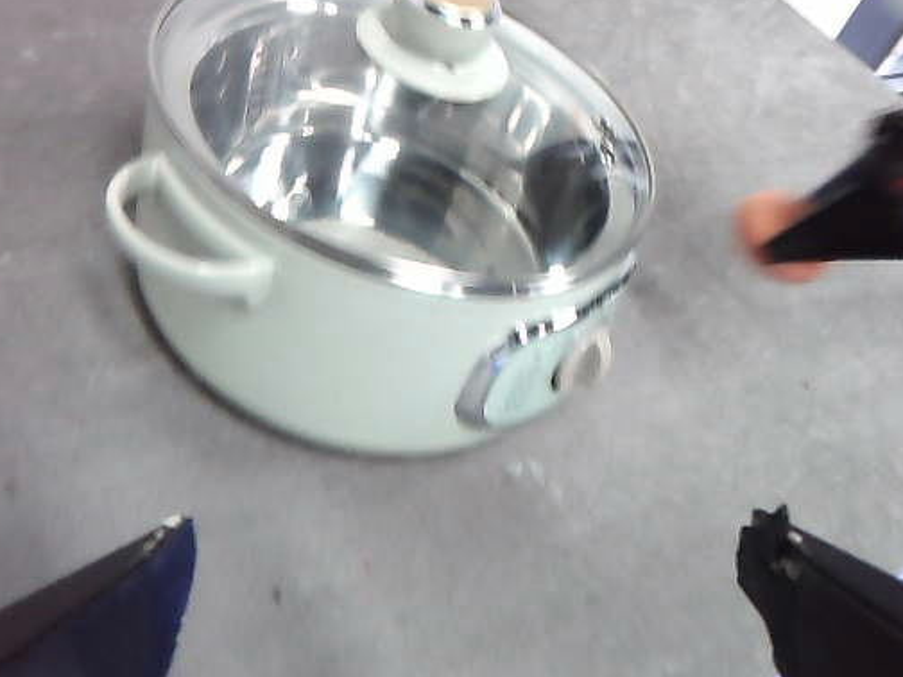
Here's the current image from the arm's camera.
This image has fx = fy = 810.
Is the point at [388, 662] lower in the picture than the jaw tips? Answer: Yes.
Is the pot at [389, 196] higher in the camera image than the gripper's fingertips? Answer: Yes.
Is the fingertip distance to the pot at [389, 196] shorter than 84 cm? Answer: Yes.
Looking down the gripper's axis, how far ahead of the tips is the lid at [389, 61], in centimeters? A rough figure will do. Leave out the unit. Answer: 26
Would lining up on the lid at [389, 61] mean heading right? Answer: No.
